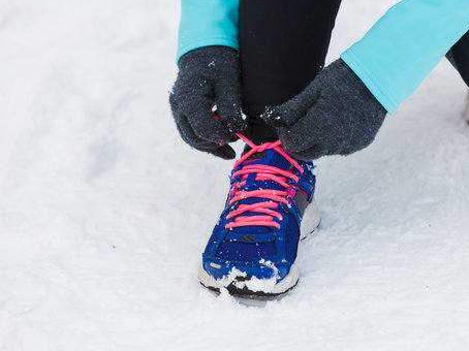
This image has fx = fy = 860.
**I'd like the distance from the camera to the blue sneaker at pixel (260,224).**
91.0 cm

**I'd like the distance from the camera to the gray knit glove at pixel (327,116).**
84.0 cm

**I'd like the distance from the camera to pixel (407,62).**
84.7 cm

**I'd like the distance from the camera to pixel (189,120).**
90.3 cm

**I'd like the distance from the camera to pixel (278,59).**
93.2 cm

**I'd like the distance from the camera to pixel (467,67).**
98.9 cm

